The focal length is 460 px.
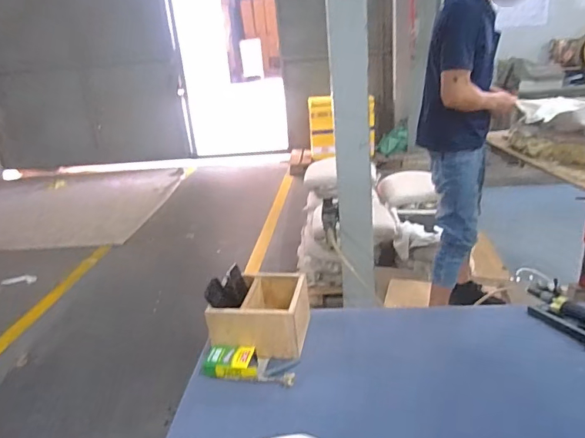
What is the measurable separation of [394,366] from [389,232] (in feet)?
5.786

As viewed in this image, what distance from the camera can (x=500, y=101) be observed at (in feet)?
5.557

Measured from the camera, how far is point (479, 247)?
2.639 metres

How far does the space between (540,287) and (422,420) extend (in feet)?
5.147

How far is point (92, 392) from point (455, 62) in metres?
1.993

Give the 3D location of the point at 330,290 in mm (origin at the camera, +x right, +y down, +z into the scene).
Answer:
(223, 420, 2657)

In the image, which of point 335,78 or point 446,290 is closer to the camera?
point 335,78

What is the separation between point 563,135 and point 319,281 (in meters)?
1.531

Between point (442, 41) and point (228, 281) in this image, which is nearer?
point (228, 281)

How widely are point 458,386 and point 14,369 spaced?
2.382m

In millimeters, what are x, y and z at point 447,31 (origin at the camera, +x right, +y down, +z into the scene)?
(509, -616, 1492)

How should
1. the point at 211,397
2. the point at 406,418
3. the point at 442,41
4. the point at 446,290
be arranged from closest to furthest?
the point at 406,418 < the point at 211,397 < the point at 442,41 < the point at 446,290

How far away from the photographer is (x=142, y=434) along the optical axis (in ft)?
6.644

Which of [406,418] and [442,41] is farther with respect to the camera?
[442,41]

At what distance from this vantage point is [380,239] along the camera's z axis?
9.032 ft

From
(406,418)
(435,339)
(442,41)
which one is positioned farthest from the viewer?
(442,41)

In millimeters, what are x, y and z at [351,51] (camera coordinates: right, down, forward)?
(196, -556, 1515)

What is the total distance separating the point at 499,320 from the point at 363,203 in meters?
0.686

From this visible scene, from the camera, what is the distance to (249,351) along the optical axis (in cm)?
110.2

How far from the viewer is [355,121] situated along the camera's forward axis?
1615mm

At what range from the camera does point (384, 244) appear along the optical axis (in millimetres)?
2760

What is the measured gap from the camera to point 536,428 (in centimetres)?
87.1

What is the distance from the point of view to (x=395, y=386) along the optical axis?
0.981 m
